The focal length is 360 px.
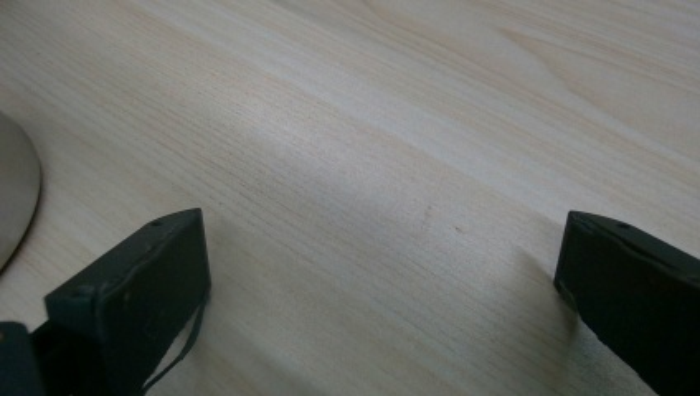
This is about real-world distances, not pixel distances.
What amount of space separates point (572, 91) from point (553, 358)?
3.66 inches

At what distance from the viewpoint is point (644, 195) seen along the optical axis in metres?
0.11

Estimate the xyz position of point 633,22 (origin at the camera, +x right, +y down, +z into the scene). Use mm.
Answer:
(116, -72, 145)

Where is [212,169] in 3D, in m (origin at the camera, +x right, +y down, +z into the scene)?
(-0.043, -0.009, 0.113)

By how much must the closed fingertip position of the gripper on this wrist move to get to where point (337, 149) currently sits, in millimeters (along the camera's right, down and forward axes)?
(-13, -24, 4)

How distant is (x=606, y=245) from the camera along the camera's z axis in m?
0.07

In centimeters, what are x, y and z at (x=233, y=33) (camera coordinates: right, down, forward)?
(-4.6, -6.6, 14.1)

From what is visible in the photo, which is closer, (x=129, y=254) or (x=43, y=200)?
(x=129, y=254)

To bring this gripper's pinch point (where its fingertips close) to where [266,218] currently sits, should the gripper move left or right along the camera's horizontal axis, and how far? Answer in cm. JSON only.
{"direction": "left", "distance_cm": 3.3}

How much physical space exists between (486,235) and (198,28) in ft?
0.44

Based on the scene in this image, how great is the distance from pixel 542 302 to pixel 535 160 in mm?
46

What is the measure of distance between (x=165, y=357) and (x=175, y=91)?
0.290 feet

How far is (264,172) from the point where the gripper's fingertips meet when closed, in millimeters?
39

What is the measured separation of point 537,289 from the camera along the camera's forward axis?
9.6 centimetres

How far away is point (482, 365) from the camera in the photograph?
88 millimetres

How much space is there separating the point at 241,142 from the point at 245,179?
14 mm

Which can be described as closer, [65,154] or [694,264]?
[694,264]

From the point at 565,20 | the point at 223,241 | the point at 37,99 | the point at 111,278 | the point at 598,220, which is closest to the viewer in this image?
the point at 111,278

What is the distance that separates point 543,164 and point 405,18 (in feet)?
0.26

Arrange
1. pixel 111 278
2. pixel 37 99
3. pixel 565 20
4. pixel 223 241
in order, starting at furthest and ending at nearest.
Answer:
pixel 565 20
pixel 37 99
pixel 223 241
pixel 111 278

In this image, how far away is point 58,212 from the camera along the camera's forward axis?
0.348 feet

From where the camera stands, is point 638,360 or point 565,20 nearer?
point 638,360

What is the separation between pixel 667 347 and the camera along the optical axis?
60mm

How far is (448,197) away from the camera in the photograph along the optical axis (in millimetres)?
109

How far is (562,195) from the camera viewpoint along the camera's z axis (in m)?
0.11

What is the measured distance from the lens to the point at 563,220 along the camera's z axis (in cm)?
10.6

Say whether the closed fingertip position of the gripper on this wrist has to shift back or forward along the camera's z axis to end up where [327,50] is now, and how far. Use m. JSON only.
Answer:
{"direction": "forward", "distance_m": 0.025}
